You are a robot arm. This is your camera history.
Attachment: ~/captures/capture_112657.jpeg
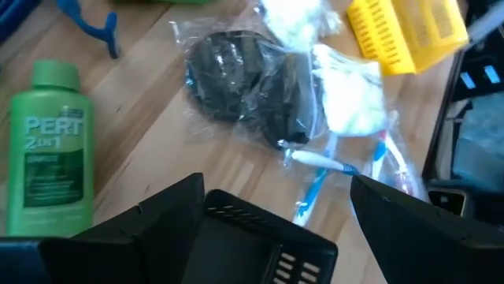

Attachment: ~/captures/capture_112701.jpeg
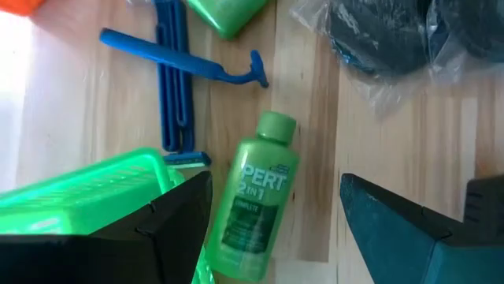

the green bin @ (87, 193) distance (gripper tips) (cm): 12.0
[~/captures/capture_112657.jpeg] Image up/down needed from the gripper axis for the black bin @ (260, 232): down
